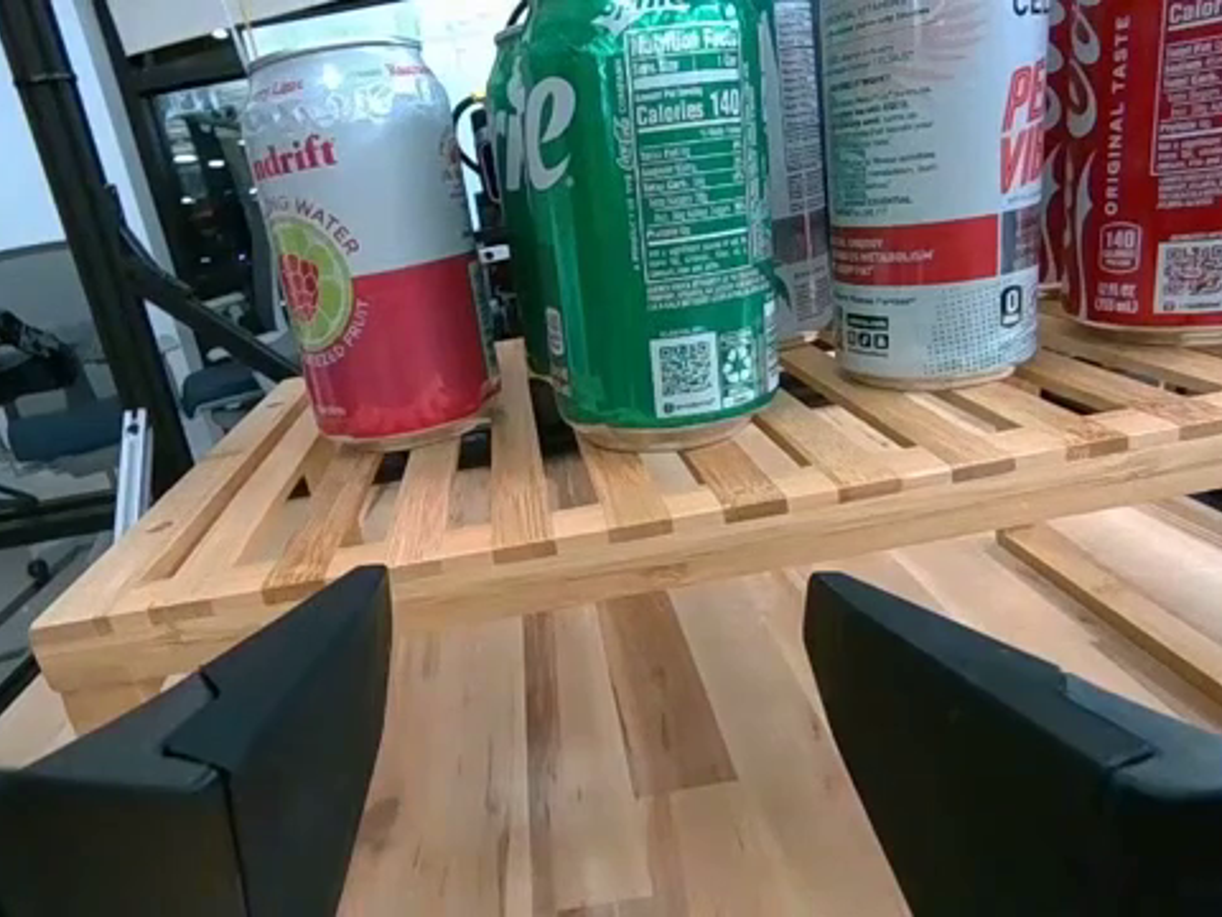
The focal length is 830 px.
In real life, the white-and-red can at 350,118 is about 119 mm long.
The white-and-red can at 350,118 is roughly 61 mm across.
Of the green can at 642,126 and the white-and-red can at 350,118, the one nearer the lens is the green can.
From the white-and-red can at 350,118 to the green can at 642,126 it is 90 mm.
